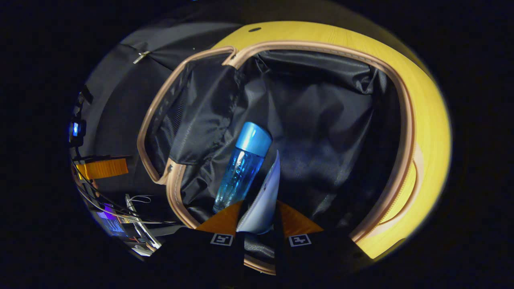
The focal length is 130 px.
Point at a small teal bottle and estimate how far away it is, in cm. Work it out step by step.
Position in the image: (254, 141)
Edge pixels: (227, 165), (254, 176)
Span in the image = √((254 − 227)² + (176 − 165)²) = 29 px
Real span ≈ 3.5 cm
Distance = focal length × real span ÷ span in the image = 130 × 3.5 ÷ 29 = 15.7 cm
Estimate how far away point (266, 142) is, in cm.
15.4
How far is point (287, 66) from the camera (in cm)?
16.1
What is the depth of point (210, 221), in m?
0.08
